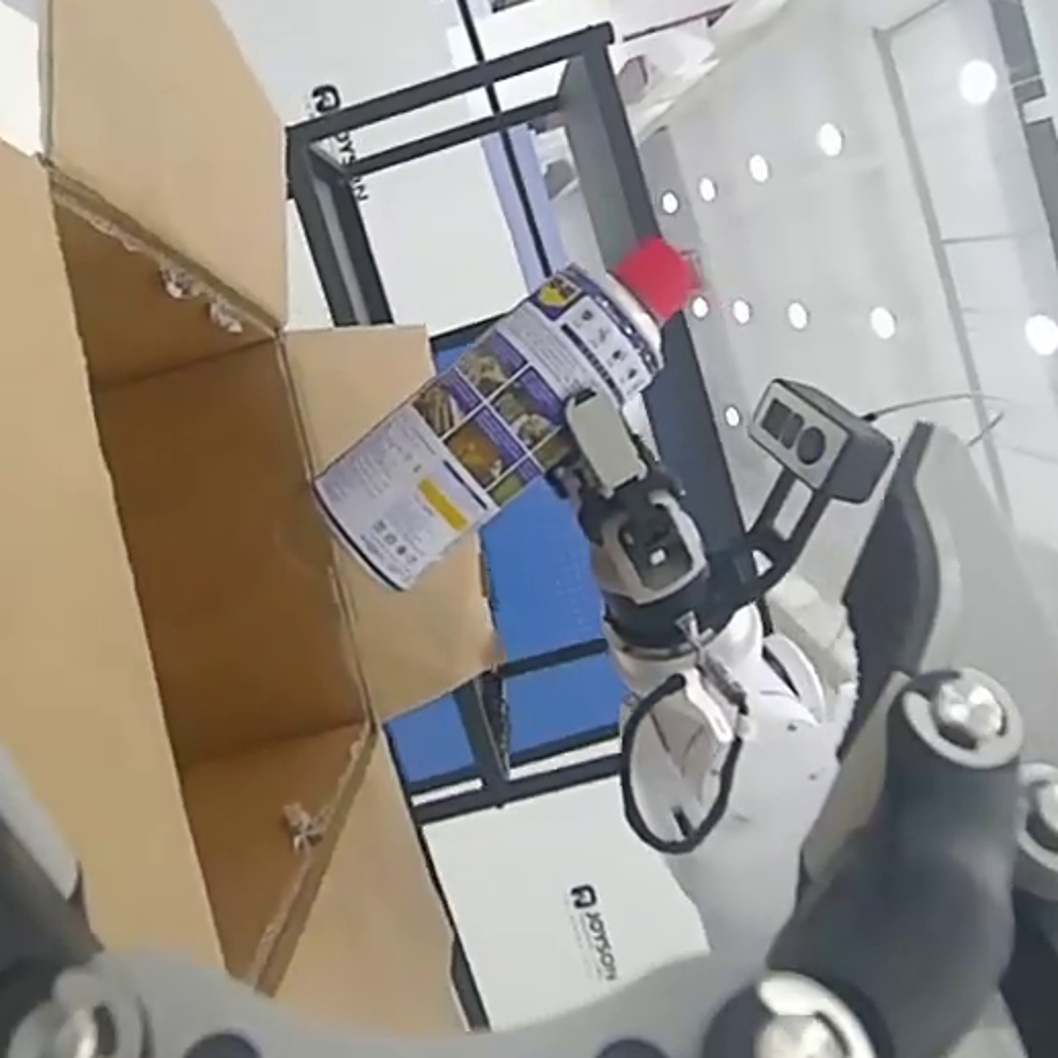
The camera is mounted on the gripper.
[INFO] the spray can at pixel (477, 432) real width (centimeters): 6.5
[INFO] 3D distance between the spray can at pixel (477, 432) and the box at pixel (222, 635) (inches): 8.8
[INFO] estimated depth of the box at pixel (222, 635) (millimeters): 549
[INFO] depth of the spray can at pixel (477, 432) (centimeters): 41.8
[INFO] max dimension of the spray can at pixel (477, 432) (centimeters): 19.3
